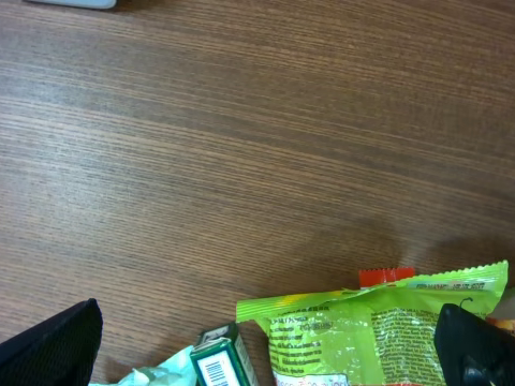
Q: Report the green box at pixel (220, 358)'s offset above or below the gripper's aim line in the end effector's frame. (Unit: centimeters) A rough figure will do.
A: The up/down offset of the green box at pixel (220, 358) from the tool axis, in the gripper frame, is 10 cm down.
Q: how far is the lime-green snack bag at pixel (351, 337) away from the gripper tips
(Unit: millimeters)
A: About 109 mm from the lime-green snack bag at pixel (351, 337).
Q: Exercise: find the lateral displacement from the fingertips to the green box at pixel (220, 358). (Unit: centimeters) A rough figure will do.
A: About 3 cm left.
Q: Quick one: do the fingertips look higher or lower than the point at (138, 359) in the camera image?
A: In the camera image, the fingertips appear higher than the point at (138, 359).
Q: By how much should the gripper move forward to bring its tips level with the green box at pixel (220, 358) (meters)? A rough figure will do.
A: I'd say 0.07 m.
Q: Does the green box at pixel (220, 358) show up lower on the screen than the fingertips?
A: Yes.
